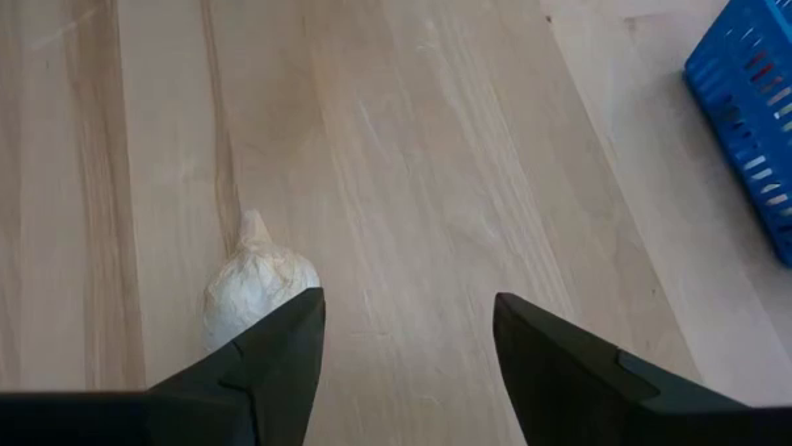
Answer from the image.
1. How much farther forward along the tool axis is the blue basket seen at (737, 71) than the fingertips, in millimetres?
127 mm
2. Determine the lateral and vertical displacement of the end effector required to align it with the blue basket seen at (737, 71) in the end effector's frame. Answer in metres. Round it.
0.17 m right and 0.06 m up
